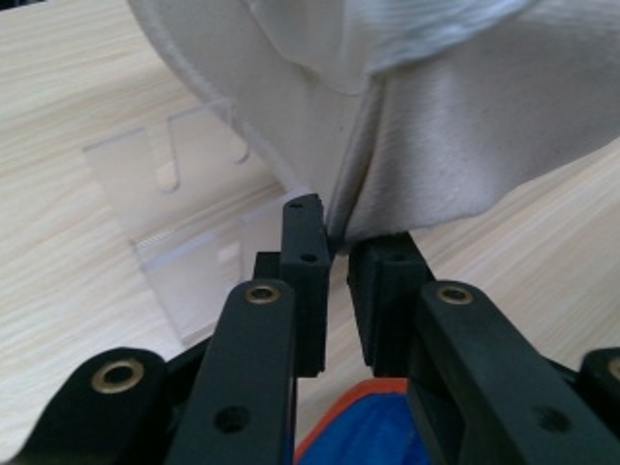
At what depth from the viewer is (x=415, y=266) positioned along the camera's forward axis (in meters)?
0.085

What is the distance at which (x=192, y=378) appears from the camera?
7.0 centimetres

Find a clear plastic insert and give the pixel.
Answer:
(186,194)

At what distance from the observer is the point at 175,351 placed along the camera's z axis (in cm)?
18.5

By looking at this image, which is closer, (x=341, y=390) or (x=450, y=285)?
(x=450, y=285)

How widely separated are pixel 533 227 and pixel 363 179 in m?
0.188

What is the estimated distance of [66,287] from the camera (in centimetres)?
20.1

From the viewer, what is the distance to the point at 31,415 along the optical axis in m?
0.167

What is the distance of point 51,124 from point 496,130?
0.915ft

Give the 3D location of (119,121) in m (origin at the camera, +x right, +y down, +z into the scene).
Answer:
(-0.126, -0.073, 0.274)

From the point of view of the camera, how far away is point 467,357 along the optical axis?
60 millimetres

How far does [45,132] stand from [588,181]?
345 millimetres

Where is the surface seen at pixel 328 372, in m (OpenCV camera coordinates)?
(0.008, 0.062, 0.184)

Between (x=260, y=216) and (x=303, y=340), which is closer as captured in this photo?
(x=303, y=340)

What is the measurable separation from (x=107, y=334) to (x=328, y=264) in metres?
0.148

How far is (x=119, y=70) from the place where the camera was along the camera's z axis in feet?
1.004

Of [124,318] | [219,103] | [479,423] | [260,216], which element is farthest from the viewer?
[124,318]

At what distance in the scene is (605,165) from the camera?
27.4 centimetres
